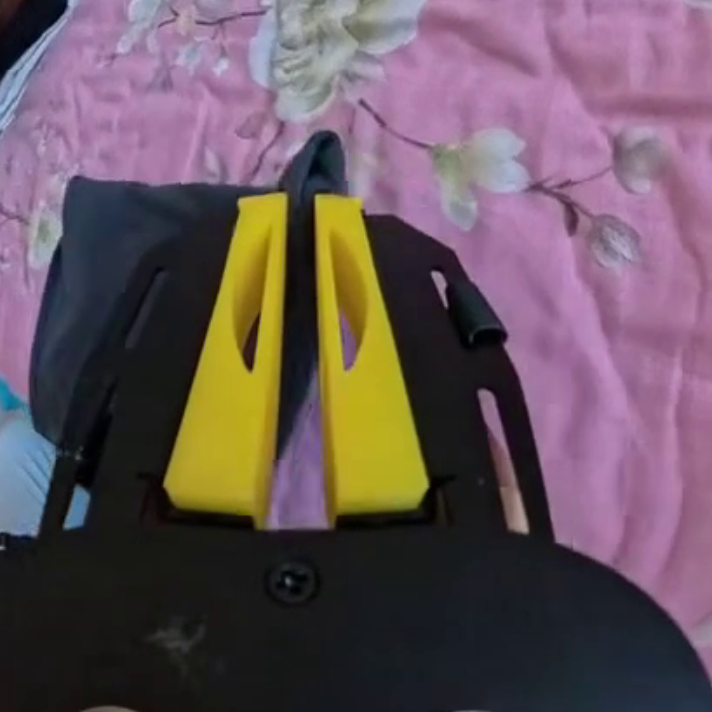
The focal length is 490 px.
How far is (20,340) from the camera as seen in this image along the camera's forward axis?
1.597 feet

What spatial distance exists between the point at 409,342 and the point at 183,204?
293mm

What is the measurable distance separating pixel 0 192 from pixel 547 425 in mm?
701

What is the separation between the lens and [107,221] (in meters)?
0.37

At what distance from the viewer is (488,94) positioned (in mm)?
220

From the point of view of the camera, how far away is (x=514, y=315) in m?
0.22

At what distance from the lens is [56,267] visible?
1.375 feet

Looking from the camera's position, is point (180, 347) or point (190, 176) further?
point (190, 176)

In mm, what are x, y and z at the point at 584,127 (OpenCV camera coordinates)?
(110, -98, 199)

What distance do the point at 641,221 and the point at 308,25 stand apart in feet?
0.83

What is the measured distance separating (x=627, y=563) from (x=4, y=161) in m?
0.80

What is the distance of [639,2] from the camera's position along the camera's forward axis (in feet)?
0.58

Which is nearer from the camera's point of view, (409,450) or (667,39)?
(409,450)

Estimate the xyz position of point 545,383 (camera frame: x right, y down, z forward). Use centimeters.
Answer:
(8.3, 1.5, 21.3)

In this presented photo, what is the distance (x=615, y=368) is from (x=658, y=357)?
0.02 meters

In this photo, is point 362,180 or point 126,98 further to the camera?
point 126,98

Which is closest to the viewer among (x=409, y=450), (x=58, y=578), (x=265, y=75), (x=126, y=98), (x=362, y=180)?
(x=58, y=578)

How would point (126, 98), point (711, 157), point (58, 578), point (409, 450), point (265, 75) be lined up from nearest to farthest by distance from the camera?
1. point (58, 578)
2. point (409, 450)
3. point (711, 157)
4. point (265, 75)
5. point (126, 98)

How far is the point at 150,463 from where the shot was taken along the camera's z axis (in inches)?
2.60

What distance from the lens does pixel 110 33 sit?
418 millimetres

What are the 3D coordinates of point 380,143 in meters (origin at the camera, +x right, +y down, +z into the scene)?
(0.015, -0.116, 0.252)

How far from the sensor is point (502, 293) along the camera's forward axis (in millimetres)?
221
